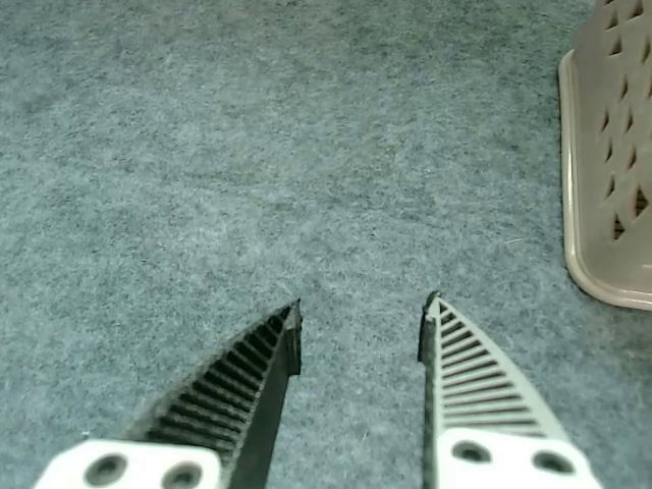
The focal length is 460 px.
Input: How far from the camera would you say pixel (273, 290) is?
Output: 191 mm
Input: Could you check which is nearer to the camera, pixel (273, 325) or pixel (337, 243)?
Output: pixel (273, 325)
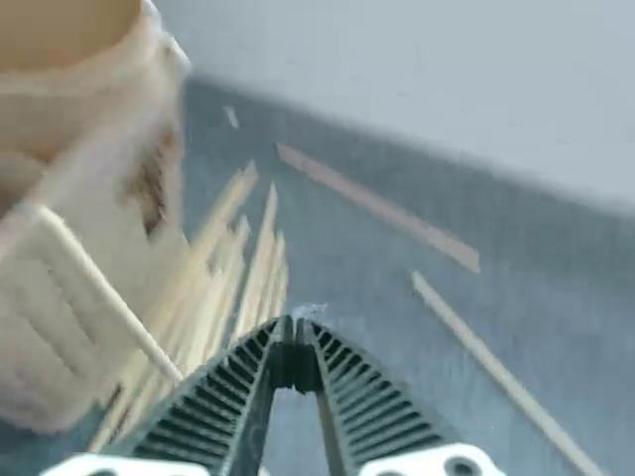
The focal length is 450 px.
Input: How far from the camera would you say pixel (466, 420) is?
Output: 282 mm
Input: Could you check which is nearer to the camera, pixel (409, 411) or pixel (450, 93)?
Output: pixel (409, 411)
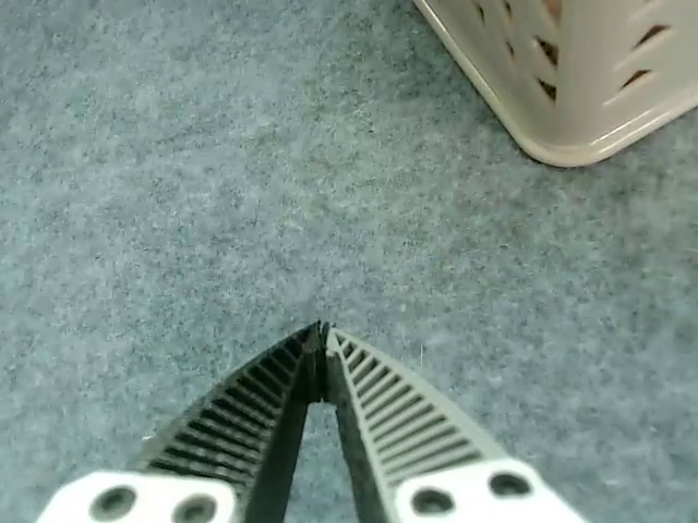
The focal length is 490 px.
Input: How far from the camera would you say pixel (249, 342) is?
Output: 172 mm
